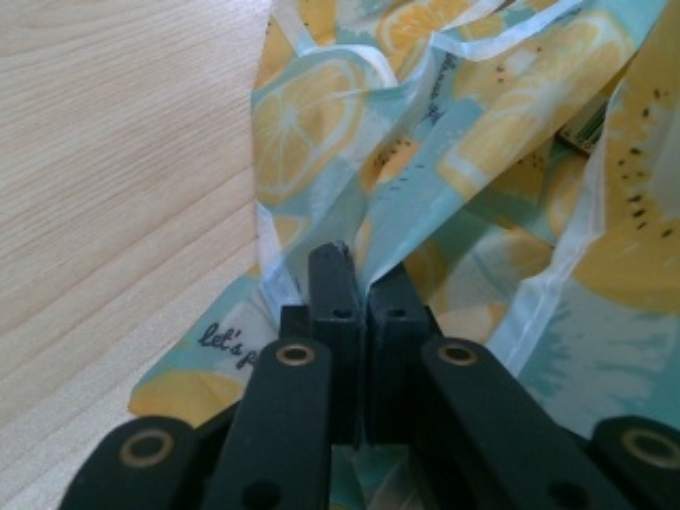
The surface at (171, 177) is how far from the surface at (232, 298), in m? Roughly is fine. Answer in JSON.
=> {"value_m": 0.06}
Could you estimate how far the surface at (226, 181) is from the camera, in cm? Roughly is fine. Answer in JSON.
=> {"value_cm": 14}
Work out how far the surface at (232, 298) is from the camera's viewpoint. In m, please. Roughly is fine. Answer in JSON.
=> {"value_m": 0.10}
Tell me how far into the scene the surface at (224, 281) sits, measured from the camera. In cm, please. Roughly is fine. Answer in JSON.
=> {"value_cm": 12}
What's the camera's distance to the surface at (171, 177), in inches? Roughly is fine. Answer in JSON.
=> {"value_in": 5}
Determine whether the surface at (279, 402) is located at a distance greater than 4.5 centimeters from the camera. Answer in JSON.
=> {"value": true}
